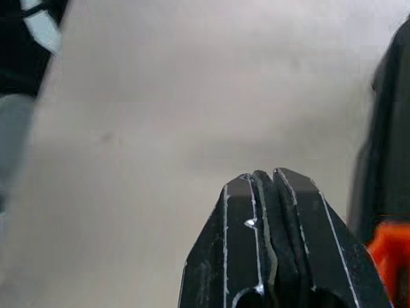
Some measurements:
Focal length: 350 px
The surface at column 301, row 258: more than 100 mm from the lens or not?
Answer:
Nope.
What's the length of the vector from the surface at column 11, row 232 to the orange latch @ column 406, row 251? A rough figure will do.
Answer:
About 138 mm.
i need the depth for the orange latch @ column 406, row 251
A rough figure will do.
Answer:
About 78 mm.
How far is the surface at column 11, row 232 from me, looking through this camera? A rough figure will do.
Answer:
About 141 mm.
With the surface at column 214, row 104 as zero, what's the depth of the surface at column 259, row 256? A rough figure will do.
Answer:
About -94 mm.
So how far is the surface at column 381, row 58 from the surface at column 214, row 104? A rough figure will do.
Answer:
About 84 mm.
